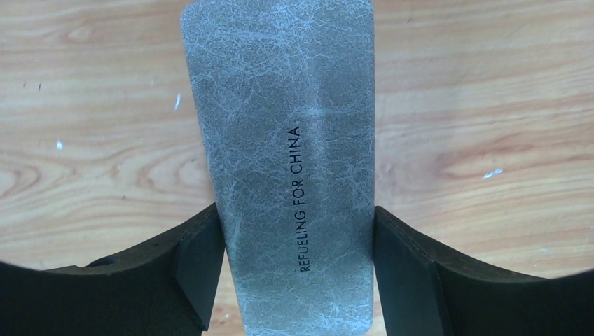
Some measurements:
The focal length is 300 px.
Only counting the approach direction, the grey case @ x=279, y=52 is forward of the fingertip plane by 1.3 cm.
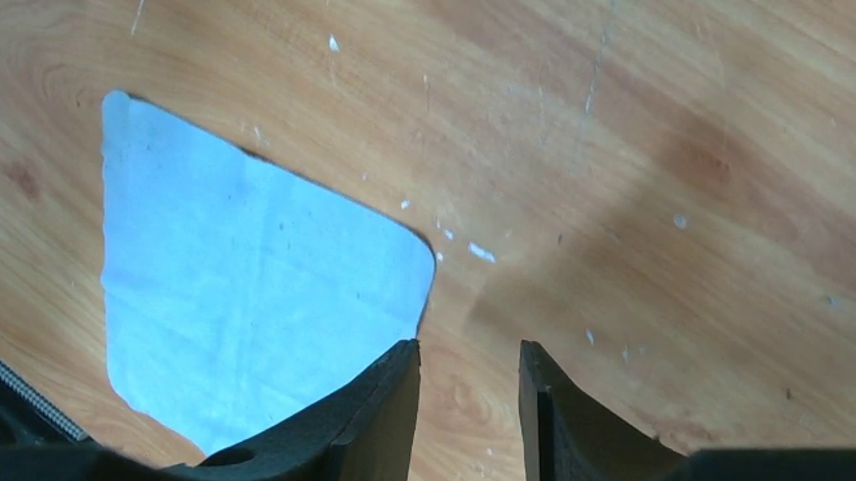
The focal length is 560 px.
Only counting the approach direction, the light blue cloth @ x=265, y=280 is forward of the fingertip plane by 4.4 cm.
